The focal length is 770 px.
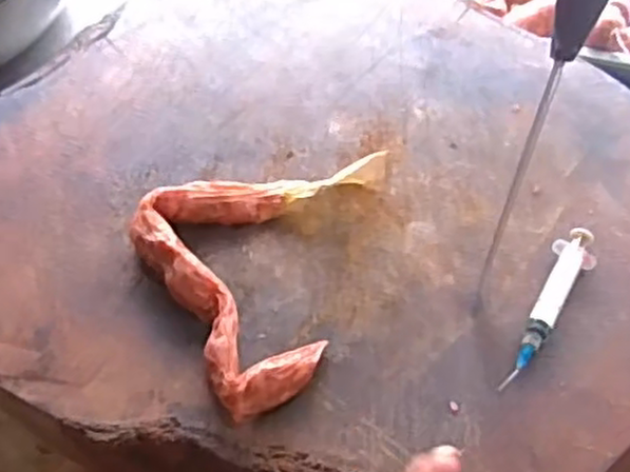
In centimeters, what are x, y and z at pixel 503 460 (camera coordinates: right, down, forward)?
(9.5, 11.3, 38.2)

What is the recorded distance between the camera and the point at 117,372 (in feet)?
1.313

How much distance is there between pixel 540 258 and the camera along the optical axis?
1.466 feet

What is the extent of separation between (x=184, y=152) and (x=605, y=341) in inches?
10.72

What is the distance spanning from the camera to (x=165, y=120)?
49.0 centimetres

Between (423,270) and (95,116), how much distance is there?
0.746 ft

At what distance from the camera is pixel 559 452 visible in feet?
1.261

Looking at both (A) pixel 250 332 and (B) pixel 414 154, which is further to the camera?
(B) pixel 414 154

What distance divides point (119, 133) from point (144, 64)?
0.059m

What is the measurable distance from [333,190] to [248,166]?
5.5 centimetres

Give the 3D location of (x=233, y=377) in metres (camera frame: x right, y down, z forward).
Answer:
(-0.040, 0.070, 0.380)

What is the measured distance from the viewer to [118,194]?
45.8 centimetres

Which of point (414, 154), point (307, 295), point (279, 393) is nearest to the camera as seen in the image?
point (279, 393)

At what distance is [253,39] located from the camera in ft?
1.736

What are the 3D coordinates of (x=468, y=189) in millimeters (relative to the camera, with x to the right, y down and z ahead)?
(96, -29, 474)

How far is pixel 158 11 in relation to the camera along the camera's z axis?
0.539 metres

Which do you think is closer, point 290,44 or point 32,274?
point 32,274

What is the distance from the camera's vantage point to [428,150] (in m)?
0.488

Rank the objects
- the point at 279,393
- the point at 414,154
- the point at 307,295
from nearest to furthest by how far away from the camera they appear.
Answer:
the point at 279,393
the point at 307,295
the point at 414,154

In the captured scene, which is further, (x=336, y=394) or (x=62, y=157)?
(x=62, y=157)

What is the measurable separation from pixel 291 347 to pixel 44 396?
0.417ft

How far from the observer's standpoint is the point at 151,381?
0.399m

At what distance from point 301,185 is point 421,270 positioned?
86mm
